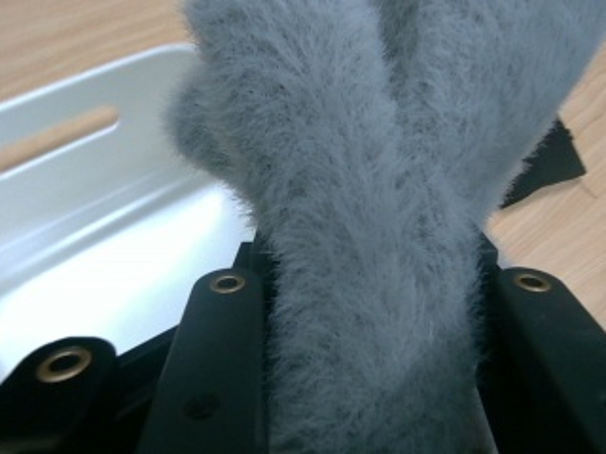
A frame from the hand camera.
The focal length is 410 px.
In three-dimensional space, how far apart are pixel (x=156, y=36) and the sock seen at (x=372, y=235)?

Best guess: 32.2 cm.

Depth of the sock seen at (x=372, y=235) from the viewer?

Depth: 7.7 cm.

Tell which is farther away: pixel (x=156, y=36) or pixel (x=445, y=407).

Pixel (x=156, y=36) is deeper.

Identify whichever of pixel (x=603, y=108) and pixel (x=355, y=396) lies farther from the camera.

Looks like pixel (x=603, y=108).

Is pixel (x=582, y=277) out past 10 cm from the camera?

Yes.

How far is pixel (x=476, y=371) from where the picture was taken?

7.5 cm from the camera.

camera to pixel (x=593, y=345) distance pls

Roughly 5.8 cm from the viewpoint.

